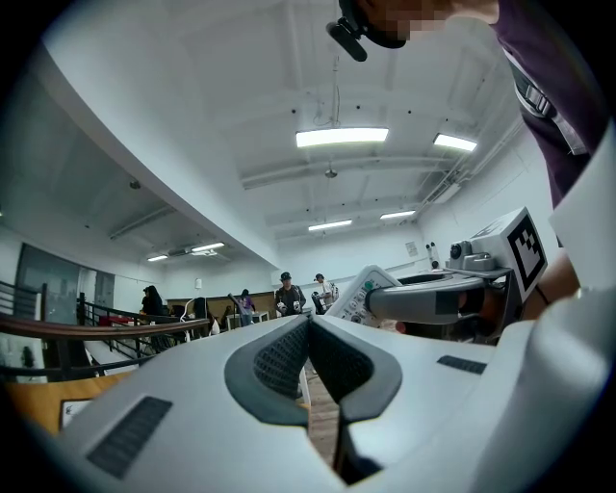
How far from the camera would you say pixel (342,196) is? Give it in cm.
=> 420.6 centimetres
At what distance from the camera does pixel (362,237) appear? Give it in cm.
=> 577.0 centimetres
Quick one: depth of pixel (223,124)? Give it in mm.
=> 1749 millimetres
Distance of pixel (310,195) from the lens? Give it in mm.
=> 3823 millimetres
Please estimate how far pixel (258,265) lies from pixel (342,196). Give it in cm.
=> 397.4 centimetres
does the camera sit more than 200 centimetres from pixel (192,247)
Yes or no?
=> yes
